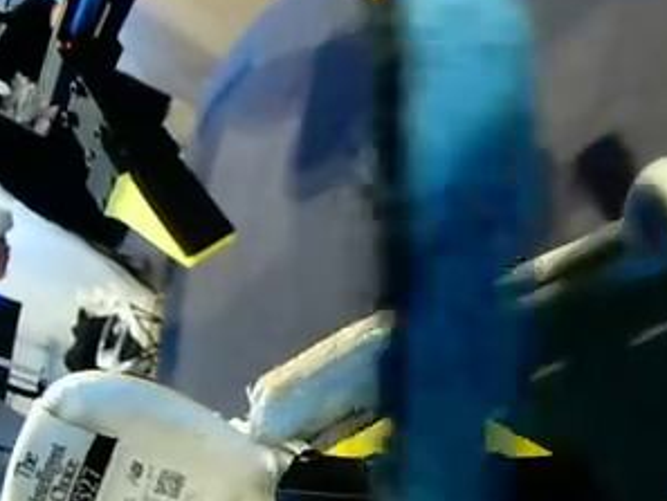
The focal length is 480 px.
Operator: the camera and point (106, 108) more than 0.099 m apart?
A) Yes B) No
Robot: A
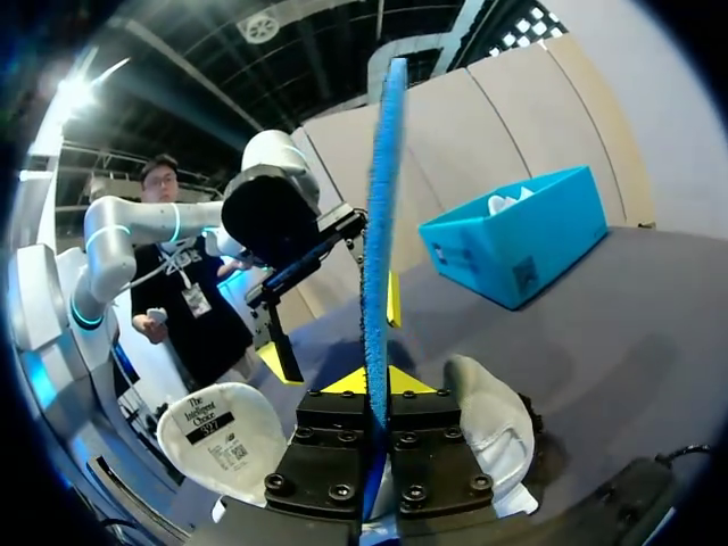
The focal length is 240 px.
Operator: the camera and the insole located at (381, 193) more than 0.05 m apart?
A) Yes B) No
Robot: A
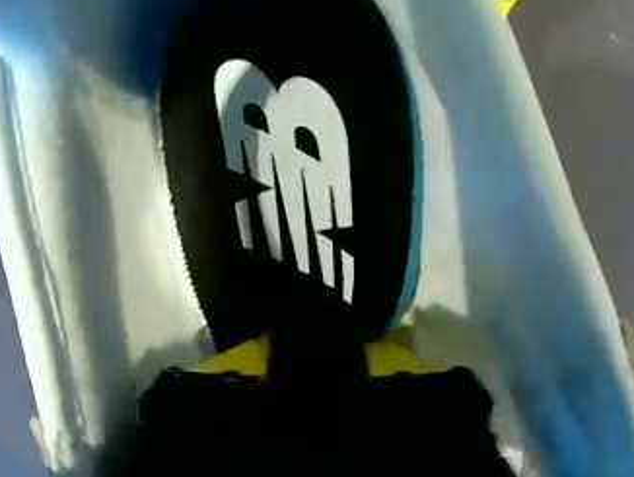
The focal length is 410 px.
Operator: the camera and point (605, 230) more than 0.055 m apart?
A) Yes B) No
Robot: A
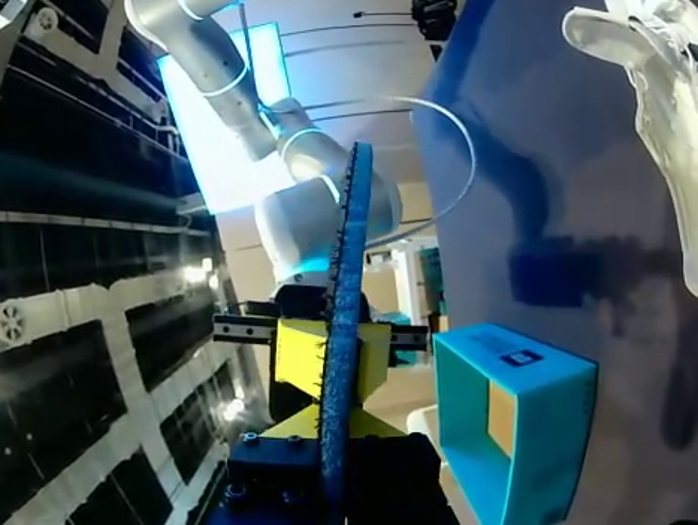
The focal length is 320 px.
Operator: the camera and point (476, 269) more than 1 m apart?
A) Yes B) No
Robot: B
